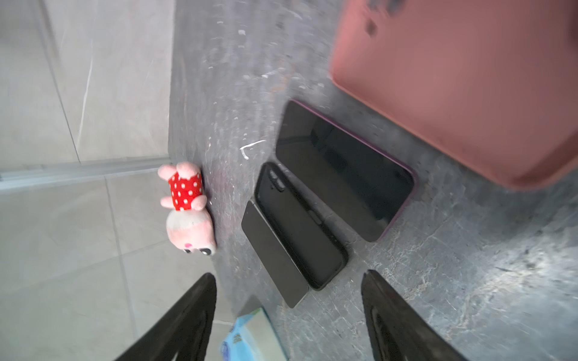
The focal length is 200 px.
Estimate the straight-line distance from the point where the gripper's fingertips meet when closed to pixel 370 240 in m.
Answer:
0.12

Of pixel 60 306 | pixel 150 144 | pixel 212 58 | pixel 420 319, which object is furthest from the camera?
pixel 150 144

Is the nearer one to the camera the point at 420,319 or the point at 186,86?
the point at 420,319

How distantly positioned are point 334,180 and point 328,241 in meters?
0.06

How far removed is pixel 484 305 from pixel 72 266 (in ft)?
2.44

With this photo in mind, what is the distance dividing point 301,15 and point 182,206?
0.41m

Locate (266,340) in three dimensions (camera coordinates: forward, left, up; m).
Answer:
(0.329, 0.035, -0.256)

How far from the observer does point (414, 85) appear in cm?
13.1

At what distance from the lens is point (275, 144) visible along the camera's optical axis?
266 mm

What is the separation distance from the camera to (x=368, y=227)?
0.18 m

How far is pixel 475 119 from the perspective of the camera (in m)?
0.12

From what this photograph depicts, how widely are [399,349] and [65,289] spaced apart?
68.7 centimetres

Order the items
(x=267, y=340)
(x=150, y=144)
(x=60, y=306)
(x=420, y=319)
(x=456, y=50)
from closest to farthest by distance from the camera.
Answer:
(x=420, y=319) < (x=456, y=50) < (x=267, y=340) < (x=60, y=306) < (x=150, y=144)

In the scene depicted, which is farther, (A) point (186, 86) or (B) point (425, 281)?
(A) point (186, 86)

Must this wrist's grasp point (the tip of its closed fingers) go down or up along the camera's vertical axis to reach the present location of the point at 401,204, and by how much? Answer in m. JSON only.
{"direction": "up", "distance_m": 0.027}

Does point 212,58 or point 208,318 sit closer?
point 208,318

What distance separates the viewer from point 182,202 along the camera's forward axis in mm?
447

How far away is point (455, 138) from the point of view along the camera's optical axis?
0.424ft

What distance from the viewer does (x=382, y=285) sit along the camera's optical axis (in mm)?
81

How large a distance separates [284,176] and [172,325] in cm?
20.2

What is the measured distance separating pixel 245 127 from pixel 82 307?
53.9cm

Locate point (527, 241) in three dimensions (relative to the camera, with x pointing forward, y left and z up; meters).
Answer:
(0.115, -0.136, -0.037)

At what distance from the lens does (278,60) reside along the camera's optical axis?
0.779ft

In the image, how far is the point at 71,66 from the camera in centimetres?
44.8

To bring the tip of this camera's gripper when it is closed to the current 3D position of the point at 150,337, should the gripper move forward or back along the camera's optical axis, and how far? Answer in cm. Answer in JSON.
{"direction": "back", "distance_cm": 3.5}

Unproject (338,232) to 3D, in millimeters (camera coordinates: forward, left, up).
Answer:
(211, -52, -58)

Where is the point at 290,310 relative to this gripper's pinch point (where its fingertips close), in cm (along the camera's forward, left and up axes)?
(20.2, -0.3, -14.0)
